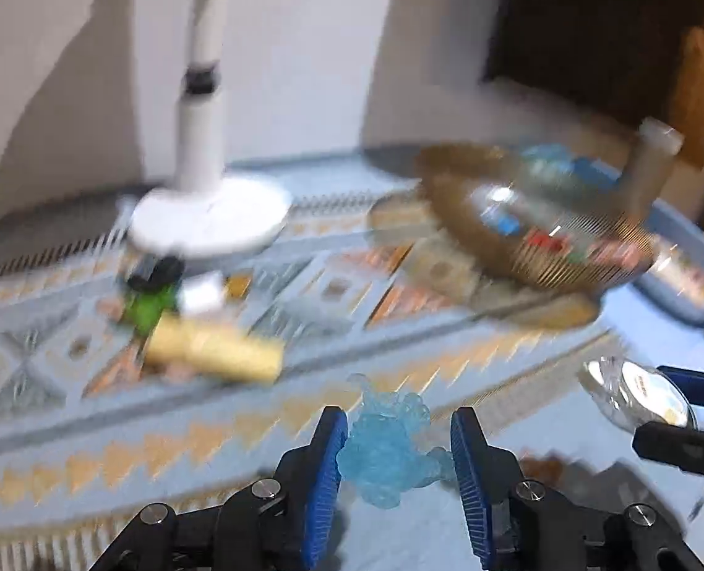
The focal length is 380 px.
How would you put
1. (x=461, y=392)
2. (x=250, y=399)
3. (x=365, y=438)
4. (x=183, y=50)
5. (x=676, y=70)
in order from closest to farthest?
(x=365, y=438)
(x=250, y=399)
(x=461, y=392)
(x=183, y=50)
(x=676, y=70)

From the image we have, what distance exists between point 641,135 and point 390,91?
1.202 ft

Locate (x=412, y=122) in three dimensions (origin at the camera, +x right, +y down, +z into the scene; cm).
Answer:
(7.7, -22.7, 48.6)

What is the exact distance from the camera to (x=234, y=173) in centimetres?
39.6

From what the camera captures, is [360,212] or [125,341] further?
[360,212]

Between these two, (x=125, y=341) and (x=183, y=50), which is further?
(x=183, y=50)

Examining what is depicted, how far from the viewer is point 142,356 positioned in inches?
8.56

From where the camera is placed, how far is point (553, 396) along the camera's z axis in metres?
0.23

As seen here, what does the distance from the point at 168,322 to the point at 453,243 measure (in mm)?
277

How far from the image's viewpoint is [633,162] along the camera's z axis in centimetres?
42.6

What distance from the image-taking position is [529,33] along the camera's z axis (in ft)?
1.11

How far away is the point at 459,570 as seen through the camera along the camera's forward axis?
0.449 ft

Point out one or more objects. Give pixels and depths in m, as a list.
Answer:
- yellow cylinder (215, 350): 0.200 m
- translucent blue figurine (385, 455): 0.105 m
- small white block (203, 294): 0.230 m
- woven brown basket (463, 217): 0.279 m

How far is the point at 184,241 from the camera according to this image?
0.959 feet

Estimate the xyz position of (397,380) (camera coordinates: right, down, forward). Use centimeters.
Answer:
(2.8, 5.9, 22.9)

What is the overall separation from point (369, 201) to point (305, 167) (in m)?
0.10

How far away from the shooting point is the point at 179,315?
0.726 ft

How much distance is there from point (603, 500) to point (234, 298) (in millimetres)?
284
